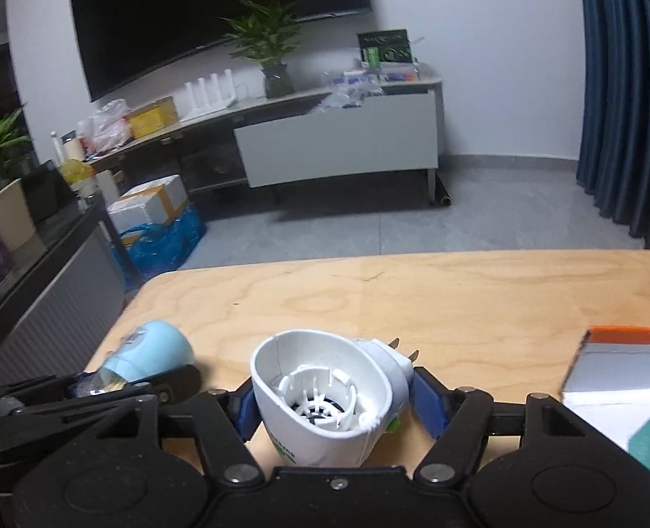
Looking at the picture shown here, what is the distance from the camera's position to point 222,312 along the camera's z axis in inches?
9.75

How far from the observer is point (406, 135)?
899 mm

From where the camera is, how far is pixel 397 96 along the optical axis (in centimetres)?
83.6

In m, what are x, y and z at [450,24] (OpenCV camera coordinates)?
(0.471, -0.958, 1.001)

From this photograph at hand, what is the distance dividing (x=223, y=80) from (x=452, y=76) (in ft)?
3.052

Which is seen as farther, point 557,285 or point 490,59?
point 490,59

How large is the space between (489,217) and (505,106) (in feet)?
1.900

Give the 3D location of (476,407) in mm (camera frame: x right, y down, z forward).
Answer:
(41, 38, 77)

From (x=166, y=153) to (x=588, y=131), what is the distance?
5.428 ft

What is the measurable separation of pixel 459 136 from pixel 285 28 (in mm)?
835

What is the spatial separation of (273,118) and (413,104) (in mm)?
447

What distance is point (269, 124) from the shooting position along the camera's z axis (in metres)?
0.922

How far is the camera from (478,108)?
119.9 centimetres

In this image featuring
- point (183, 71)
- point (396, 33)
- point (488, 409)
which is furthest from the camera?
point (183, 71)

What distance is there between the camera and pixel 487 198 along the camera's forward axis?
44.36 inches

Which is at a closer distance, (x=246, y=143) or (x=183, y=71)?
(x=246, y=143)

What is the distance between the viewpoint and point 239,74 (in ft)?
3.978

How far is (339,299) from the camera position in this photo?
9.26 inches

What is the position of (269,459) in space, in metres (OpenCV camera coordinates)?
(-0.028, 0.093, 0.139)

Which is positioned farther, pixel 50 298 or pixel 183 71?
pixel 183 71

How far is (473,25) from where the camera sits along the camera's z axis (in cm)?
98.1

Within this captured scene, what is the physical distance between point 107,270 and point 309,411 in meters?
0.584

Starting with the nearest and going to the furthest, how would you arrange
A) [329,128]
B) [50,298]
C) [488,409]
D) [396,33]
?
[488,409]
[50,298]
[329,128]
[396,33]
